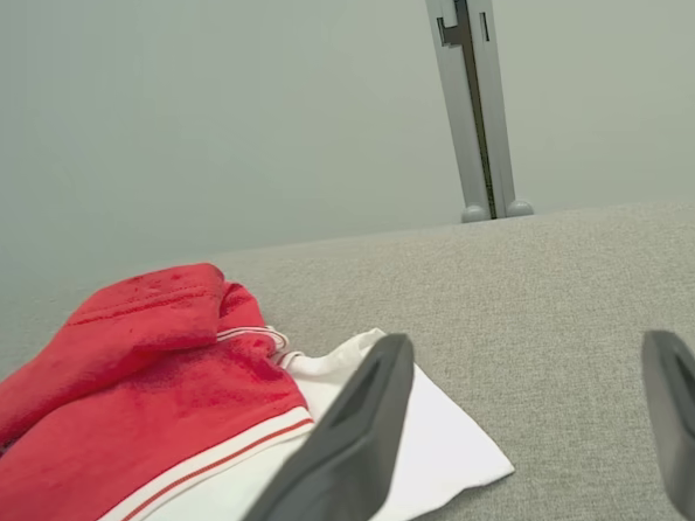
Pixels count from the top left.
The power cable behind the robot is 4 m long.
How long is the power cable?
The power cable is 4 m long.
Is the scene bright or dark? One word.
Bright
Roughly how far is the spot at pixel x=4, y=130 from the shirt at x=111, y=411 in the actual scene?
841 mm
Which is further off, the shirt at x=111, y=411 or the spot at pixel x=183, y=228?
the spot at pixel x=183, y=228
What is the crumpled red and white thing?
A piece of fabric, possibly a garment
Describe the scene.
A crumpled red and white piece of fabric lies on a grey textured surface. Behind it is a plain pale wall or panel with a metal upright. Two dark gripper fingers show at the lower part of the view.
Which has the lower depth value, the spot at pixel x=168, y=450 or the spot at pixel x=345, y=235?
the spot at pixel x=168, y=450
